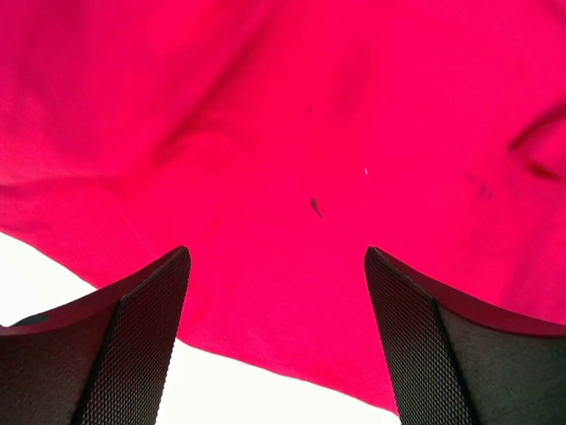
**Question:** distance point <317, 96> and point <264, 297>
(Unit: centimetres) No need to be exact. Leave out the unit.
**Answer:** 18

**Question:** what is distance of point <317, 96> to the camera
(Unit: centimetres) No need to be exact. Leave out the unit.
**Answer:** 26

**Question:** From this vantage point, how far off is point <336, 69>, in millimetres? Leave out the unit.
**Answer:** 254

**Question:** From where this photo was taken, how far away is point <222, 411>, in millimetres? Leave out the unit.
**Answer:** 357

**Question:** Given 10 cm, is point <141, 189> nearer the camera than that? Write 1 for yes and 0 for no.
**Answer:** 0

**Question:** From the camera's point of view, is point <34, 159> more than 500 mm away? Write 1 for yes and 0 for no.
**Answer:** 0

